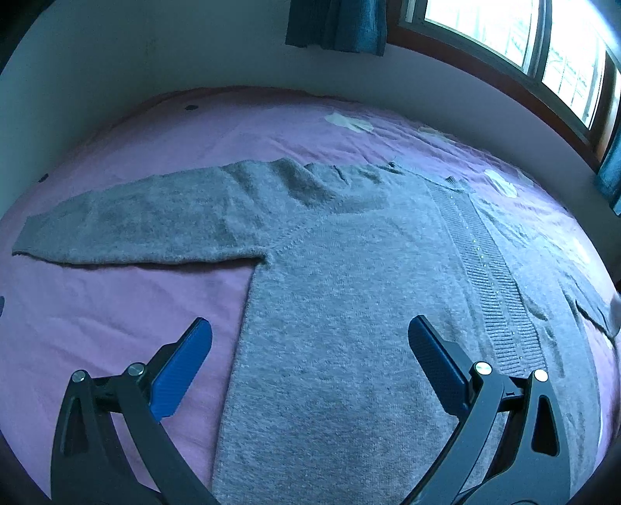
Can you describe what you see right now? A grey knitted garment is spread out on a pinkish-purple sheet near a window with blue curtains, with my two gripper fingers in the foreground.
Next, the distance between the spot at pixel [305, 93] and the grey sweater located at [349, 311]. 25.5 in
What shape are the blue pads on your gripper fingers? Roughly rectangular
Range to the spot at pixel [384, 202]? 10.2 in
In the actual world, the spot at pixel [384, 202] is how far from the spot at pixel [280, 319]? 7.0 in
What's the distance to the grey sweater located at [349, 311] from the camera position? 6.4 in
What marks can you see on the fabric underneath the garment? It has a few scattered pale and dark patches on a plain background.
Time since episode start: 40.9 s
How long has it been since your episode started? It has been 40.9 seconds since the episode started.
